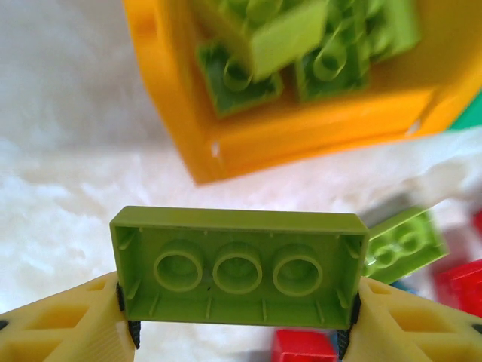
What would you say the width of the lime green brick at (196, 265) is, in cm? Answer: 3.2 centimeters
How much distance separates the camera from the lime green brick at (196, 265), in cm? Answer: 7.9 centimeters
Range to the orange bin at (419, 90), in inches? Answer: 4.8 inches
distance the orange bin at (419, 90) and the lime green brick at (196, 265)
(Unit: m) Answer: 0.114 meters
